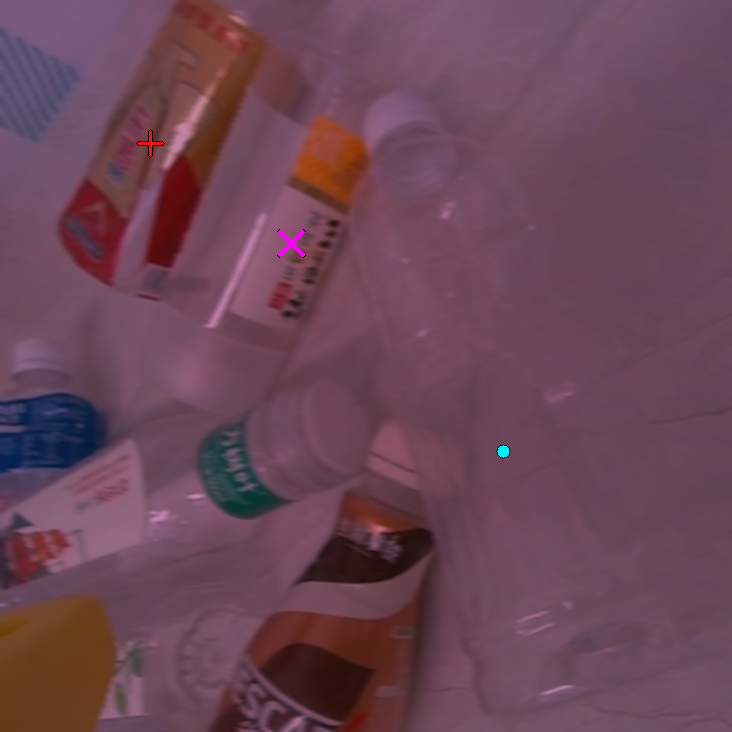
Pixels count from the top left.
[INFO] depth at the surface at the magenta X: 25.1 cm
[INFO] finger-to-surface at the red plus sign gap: 27.0 cm
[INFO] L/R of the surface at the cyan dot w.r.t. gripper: right
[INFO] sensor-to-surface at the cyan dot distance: 21.8 cm
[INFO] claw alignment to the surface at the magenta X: left by 5.1 cm, then up by 1.3 cm
